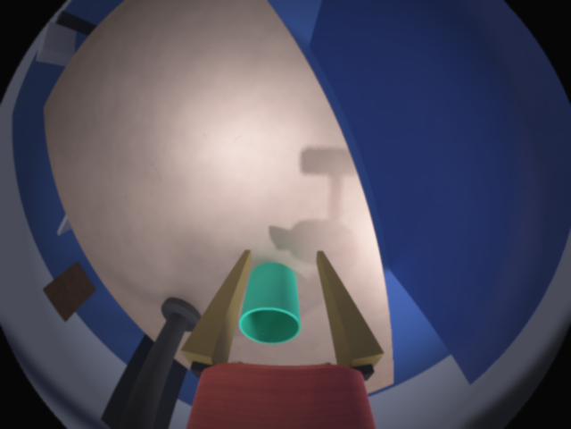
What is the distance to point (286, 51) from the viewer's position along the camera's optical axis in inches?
7.31

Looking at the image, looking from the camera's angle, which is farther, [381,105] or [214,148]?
[381,105]

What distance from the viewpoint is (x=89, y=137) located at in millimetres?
201

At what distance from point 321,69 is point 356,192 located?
0.957m

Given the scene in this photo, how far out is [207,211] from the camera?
254mm

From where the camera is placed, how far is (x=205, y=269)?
0.285 m

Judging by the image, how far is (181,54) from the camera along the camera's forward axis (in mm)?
177

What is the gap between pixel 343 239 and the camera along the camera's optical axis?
271mm

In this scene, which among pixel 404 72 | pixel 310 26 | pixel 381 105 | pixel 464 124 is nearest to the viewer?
pixel 464 124

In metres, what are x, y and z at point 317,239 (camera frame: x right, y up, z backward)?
(0.046, -0.037, -0.270)

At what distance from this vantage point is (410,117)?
0.426 metres

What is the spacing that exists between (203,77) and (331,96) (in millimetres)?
889

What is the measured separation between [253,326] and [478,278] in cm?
61.5

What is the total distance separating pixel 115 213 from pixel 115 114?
17.6cm

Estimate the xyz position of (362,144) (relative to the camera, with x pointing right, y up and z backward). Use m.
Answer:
(0.397, 0.360, -0.876)

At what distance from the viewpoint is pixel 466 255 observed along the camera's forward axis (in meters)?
0.376

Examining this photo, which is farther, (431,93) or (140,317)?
(140,317)
